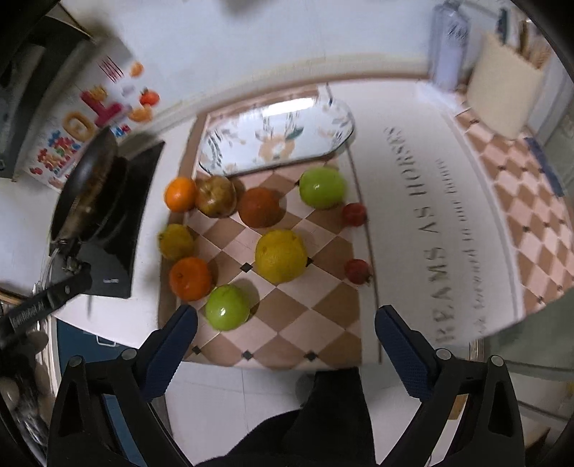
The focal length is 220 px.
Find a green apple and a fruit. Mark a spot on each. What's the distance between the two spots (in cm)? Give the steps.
Green apple: pixel (321, 185), depth ≈ 26.7 cm
Fruit: pixel (280, 252), depth ≈ 24.2 cm
Offset across the image ≈ 9.6 cm
Depth offset = 26.7 − 24.2 = 2.5 cm
Straight-line distance = √(offset across the image² + depth offset²) = √(9.6² + 2.5²) = 9.9 cm
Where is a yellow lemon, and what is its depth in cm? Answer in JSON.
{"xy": [176, 240], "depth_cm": 30.4}
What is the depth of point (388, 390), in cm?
77.0
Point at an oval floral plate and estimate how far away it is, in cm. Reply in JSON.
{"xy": [304, 128], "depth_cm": 36.1}
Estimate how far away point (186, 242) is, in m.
0.32
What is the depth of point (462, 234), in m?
0.24
